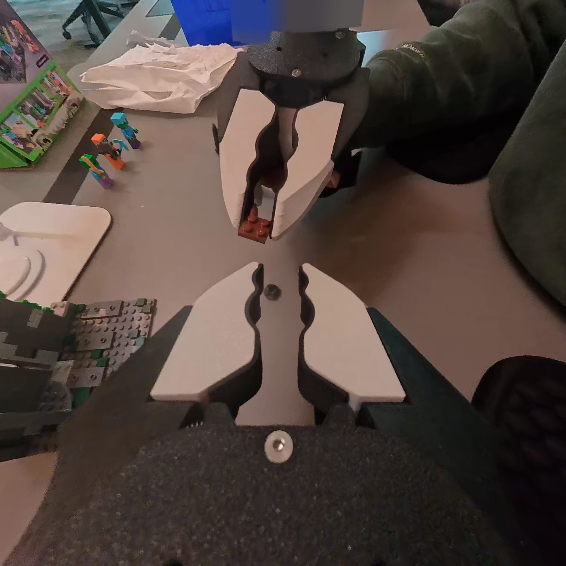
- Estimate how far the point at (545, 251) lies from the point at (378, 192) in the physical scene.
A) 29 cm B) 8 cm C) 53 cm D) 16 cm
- D)
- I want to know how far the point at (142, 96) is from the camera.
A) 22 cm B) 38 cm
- B)
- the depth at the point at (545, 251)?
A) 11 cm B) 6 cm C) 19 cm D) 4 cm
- C)
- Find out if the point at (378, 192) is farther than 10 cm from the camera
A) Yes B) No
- A)
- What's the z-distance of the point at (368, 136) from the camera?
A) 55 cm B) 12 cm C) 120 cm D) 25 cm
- D)
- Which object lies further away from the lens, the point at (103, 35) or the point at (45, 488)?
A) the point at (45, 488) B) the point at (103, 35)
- B)
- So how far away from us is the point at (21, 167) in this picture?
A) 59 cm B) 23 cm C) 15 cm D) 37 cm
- D)
